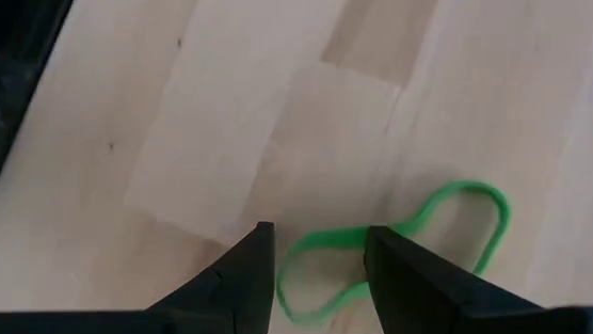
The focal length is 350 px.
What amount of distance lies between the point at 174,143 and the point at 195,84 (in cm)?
2.1

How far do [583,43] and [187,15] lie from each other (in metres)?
0.126

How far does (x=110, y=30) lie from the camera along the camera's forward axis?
0.123 meters

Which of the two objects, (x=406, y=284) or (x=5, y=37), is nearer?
(x=406, y=284)

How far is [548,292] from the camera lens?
0.095 metres

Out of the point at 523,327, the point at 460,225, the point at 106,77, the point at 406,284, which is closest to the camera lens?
the point at 523,327

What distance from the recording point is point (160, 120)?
0.116 meters

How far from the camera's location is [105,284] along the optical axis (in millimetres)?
110

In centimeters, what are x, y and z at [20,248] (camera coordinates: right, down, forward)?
(-9.4, 2.8, 11.5)

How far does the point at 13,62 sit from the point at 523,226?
0.175 meters

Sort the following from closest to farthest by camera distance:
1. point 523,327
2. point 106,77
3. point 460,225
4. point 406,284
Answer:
point 523,327 → point 406,284 → point 460,225 → point 106,77

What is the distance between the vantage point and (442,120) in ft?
0.347

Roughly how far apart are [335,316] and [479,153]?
64 mm

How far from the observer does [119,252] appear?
0.111 metres

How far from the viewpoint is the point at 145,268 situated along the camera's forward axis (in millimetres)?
109

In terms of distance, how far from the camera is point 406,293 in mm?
75

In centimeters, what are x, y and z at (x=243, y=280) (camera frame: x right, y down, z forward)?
(-1.0, 2.2, 6.8)

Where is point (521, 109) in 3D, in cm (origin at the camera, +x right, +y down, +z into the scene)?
(6.7, -1.7, 10.4)

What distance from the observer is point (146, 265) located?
109mm

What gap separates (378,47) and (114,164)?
9.5 centimetres

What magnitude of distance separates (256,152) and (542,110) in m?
0.086

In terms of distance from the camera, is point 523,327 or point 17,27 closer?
point 523,327

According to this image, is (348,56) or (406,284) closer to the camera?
(406,284)
